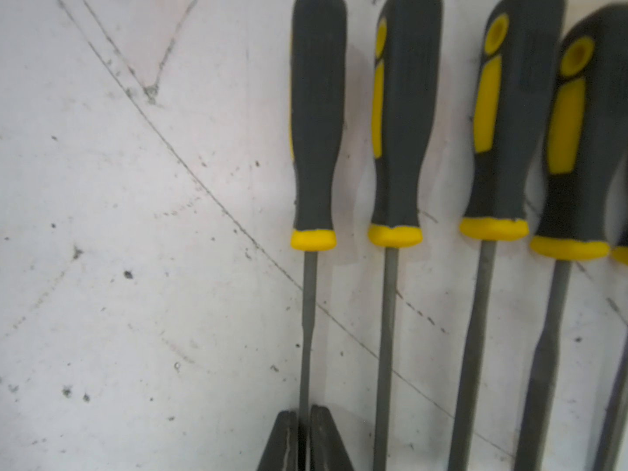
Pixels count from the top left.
Need the vertical delta between the gripper's pointing axis and the black-and-yellow-handled steel file at pixel (606, 44) in end-effector coordinates. Answer: Up: 10 cm
Left or right: where is the black-and-yellow-handled steel file at pixel (606, 44) relative to the jaws? Answer: Right
How far off is the black-and-yellow-handled steel file at pixel (606, 44) from whoever took this picture? Answer: 7 cm
